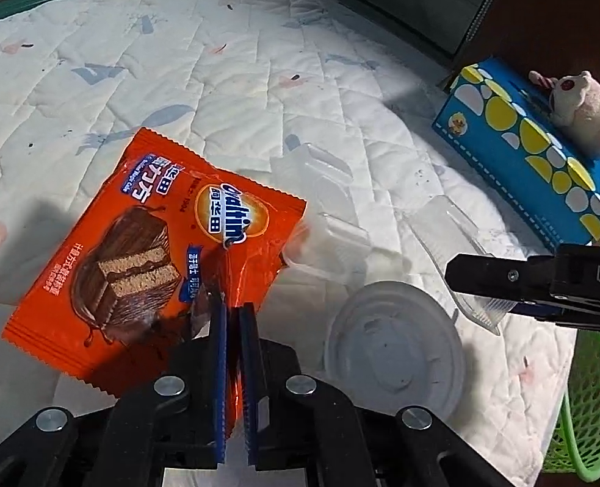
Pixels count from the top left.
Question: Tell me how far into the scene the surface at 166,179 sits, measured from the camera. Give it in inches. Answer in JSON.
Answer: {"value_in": 5.7}

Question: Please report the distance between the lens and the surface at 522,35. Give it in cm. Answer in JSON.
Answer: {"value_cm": 37.4}

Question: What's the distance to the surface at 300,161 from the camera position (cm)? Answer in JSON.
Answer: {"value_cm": 29.2}

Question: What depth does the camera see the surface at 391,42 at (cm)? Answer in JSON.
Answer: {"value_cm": 53.0}

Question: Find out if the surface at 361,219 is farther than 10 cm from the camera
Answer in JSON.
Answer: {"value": true}

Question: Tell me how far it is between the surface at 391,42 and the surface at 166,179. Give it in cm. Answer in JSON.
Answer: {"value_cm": 52.7}

